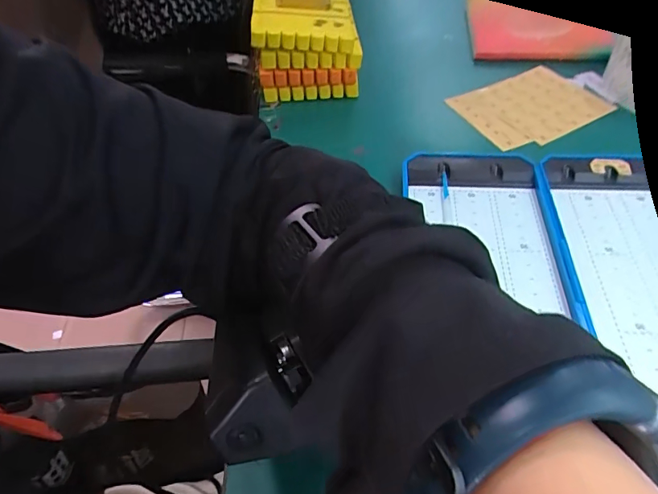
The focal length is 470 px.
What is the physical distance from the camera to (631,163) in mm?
303

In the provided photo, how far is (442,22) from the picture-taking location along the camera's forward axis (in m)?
0.451

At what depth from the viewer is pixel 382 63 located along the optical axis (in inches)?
15.91

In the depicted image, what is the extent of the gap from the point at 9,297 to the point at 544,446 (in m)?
0.227

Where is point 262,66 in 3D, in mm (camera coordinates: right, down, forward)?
(-53, -144, 371)

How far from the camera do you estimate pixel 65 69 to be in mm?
170

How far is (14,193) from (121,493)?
0.323 m

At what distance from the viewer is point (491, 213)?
290 mm

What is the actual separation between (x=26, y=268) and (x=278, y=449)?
0.432 ft

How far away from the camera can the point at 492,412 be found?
82 millimetres

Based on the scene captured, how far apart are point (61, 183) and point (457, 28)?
414 mm

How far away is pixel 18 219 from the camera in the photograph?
181 mm

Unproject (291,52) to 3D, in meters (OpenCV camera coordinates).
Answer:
(-0.029, -0.151, 0.363)

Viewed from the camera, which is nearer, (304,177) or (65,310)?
(304,177)

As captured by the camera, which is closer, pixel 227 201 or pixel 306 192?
pixel 306 192

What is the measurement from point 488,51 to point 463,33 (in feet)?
0.177

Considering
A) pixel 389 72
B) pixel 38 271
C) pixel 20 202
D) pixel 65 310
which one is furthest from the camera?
pixel 389 72

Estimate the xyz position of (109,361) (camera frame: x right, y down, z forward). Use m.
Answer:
(-0.178, 0.093, 0.377)

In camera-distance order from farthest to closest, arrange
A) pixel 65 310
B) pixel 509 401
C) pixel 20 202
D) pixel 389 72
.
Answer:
pixel 389 72 > pixel 65 310 > pixel 20 202 > pixel 509 401

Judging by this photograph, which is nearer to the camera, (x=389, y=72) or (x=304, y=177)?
(x=304, y=177)

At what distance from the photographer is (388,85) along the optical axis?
0.411m

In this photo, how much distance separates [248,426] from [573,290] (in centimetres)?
17.7

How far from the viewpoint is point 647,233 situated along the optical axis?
272mm
